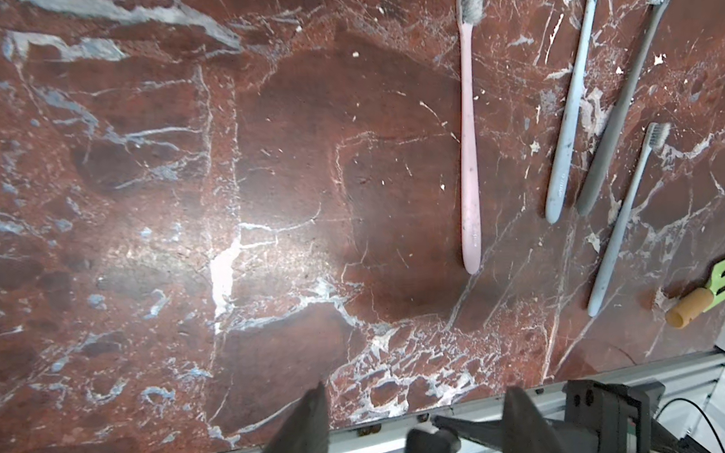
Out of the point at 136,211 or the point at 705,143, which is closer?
the point at 136,211

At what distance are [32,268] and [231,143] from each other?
0.096 m

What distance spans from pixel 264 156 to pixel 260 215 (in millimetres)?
31

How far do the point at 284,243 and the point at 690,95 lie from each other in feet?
1.257

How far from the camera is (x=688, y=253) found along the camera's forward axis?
40.6cm

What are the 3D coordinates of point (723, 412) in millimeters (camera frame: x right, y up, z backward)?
(615, -297, -583)

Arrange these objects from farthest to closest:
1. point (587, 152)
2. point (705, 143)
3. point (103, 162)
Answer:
point (705, 143)
point (587, 152)
point (103, 162)

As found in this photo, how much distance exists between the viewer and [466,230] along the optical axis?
0.850 ft

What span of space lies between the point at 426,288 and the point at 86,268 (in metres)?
0.192

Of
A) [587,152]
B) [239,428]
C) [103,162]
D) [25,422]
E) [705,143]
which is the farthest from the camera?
[705,143]

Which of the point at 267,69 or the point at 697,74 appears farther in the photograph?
the point at 697,74

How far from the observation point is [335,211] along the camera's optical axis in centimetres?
22.7

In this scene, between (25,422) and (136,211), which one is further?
(25,422)

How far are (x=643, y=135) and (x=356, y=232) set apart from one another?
0.908 ft

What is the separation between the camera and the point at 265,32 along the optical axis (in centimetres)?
18.0

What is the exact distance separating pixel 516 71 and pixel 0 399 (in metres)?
0.319

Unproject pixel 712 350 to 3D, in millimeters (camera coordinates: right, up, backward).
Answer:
(587, -196, -570)

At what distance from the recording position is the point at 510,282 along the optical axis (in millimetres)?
306

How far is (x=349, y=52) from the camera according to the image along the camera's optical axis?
19.5cm

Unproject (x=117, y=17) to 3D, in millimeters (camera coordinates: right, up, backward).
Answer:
(-98, 80, -162)

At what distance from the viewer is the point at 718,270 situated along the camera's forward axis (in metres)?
0.443

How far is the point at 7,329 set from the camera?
195 mm

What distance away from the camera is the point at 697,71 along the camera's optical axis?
299mm
